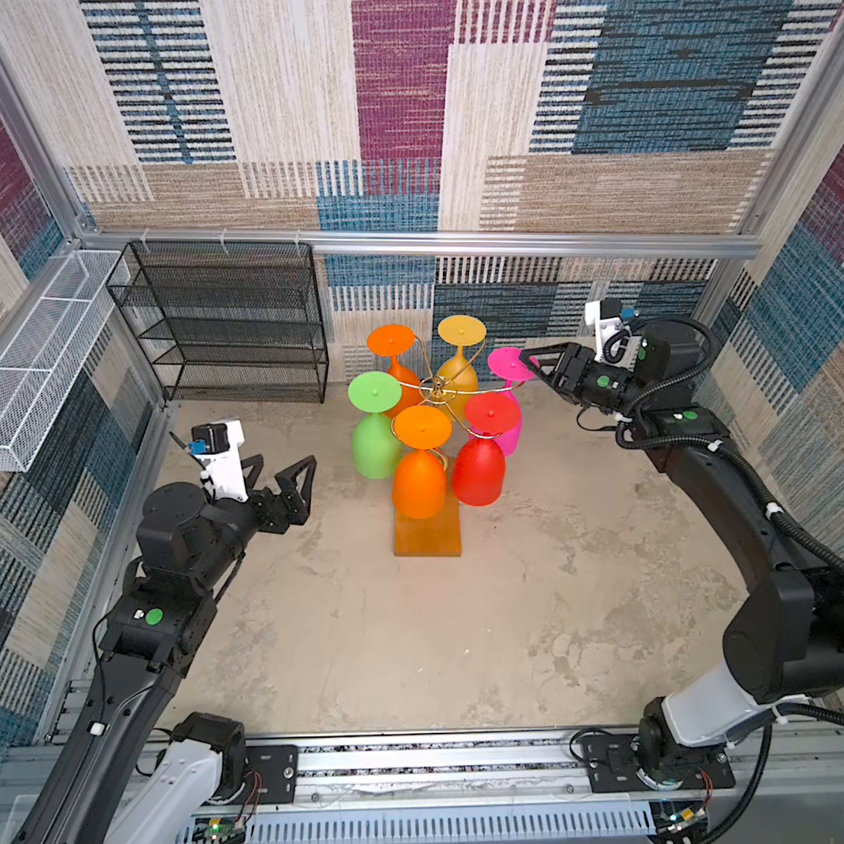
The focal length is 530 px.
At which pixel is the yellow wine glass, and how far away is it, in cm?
(457, 380), 90.1 cm
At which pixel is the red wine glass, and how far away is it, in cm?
(479, 460), 77.7 cm
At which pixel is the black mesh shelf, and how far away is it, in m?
(216, 321), 1.126 m
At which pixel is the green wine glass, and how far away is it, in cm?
(374, 394), 75.2 cm
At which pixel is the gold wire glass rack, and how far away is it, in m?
(436, 385), 0.777 m
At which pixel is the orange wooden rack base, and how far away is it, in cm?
(440, 536), 97.0 cm
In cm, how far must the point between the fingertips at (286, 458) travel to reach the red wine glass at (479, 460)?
27.6
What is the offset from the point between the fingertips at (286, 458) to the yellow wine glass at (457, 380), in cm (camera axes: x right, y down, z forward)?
24.7, -12.4, 20.2
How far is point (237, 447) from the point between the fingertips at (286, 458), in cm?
10.8
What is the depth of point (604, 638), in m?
0.874
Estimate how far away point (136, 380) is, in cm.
118.7
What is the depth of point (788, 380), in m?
0.902
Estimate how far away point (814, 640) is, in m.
0.467
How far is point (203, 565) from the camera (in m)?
0.551
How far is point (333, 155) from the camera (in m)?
0.867
